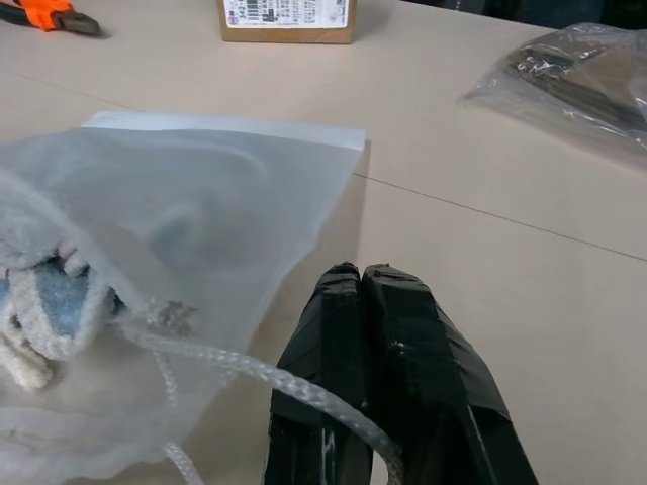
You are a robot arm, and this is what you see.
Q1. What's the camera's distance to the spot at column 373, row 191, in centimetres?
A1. 24.5 cm.

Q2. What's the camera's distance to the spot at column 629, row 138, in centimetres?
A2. 28.7 cm.

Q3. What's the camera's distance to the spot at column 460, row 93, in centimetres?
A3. 33.6 cm.

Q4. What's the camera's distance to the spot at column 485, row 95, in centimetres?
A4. 33.4 cm.

